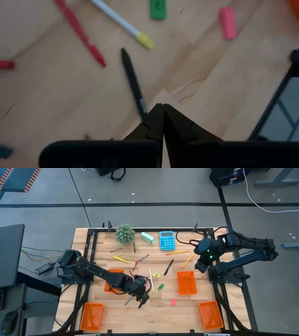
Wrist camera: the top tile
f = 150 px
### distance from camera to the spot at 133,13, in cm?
18.3 centimetres.

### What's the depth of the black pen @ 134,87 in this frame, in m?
0.182 metres.

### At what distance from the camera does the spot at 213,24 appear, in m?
0.233 metres.

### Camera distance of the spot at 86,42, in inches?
6.4 inches.

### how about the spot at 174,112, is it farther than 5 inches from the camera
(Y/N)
N.

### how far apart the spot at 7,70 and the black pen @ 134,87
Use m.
0.122 metres.

